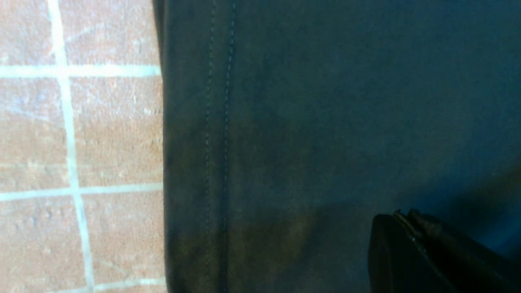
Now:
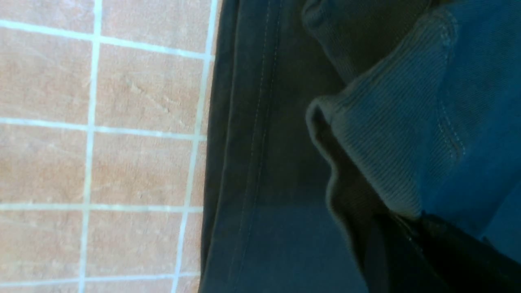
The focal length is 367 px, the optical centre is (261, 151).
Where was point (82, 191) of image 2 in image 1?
[51, 46]
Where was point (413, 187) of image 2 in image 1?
moved
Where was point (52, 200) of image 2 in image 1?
[9, 62]
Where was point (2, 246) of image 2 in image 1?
out of view
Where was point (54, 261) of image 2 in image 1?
[31, 165]
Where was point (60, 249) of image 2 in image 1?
[35, 144]
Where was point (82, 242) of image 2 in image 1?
[65, 133]
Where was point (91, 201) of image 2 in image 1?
[66, 62]
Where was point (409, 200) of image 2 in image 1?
moved
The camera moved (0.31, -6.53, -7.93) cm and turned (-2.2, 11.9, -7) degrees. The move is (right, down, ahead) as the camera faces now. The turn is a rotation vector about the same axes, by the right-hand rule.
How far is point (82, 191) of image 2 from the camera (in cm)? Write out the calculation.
In image 1: (51, 46)
Lens distortion: small
Without the rotation = (51, 46) rotated by (2.2, -11.9, 7) degrees = (-51, -22)
Parallax in y = -22 - 191 = -213 px
Pixels from centre = -22 - 151 = -173 px
Depth = (focal length * move down - pixels from centre * move ahead) / parallax = (367 * (-6.53) - (-173) * (-7.93)) / (-213) = (-2396.51 - 1371.89) / (-213) = -3768.4 / (-213) = 17.7 cm
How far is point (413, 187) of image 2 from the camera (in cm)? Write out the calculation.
In image 1: it moved, so can't triangulate
Depth by eye ≈ 10.9 cm
